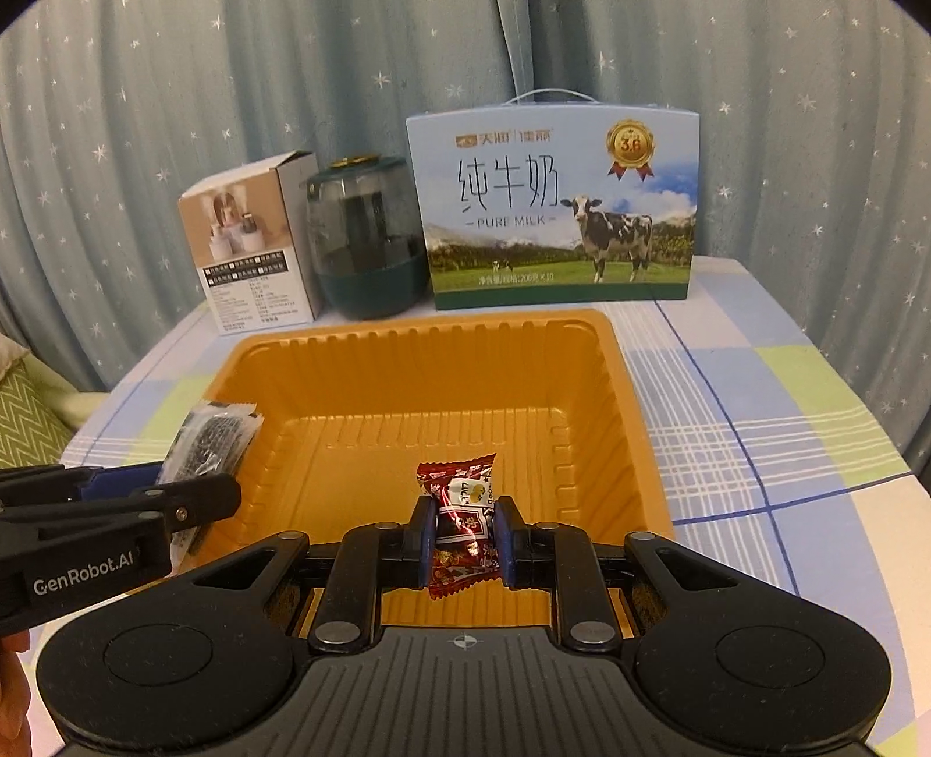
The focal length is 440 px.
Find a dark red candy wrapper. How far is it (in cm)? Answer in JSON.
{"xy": [464, 555], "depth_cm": 12.9}
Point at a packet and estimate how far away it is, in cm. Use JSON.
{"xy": [215, 435], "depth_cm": 17.2}
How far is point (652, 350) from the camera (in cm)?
35.4
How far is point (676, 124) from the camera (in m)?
0.303
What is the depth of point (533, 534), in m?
0.100
